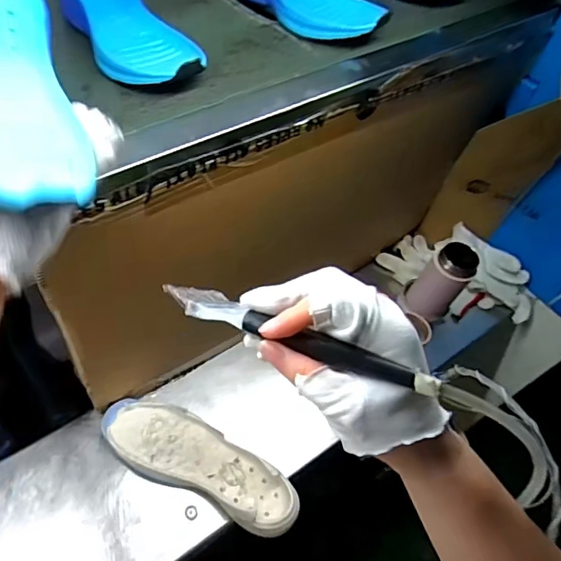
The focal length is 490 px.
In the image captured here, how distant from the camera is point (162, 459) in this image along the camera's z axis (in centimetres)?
64.3

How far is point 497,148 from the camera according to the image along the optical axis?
79.3 centimetres

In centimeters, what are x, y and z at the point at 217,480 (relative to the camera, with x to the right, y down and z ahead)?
(-8.8, 26.9, 64.4)

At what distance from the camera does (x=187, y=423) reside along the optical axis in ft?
2.213

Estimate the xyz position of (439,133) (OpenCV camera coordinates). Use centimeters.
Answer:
(24.2, -23.0, 80.7)

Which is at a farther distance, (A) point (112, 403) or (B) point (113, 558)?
(A) point (112, 403)

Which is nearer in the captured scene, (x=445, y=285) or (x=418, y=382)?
(x=418, y=382)

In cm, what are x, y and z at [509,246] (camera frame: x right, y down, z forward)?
(42.5, -6.2, 98.7)

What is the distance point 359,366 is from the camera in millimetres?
270

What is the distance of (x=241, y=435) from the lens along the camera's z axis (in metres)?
0.699

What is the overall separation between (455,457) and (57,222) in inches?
11.54

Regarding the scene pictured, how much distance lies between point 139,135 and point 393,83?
1.005ft

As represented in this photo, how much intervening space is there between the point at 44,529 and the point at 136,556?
123mm

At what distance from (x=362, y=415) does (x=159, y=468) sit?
1.527 feet

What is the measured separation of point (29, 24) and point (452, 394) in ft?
1.254

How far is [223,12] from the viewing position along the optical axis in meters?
0.597

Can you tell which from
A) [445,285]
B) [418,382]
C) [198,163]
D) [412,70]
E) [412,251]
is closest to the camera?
[418,382]

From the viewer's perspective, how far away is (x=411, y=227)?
973mm

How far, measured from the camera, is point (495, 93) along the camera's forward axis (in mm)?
785

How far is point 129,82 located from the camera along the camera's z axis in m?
0.464

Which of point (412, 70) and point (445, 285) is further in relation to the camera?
point (445, 285)

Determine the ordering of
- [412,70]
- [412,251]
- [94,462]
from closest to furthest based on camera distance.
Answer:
[412,70], [94,462], [412,251]

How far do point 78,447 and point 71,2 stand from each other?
0.566 metres
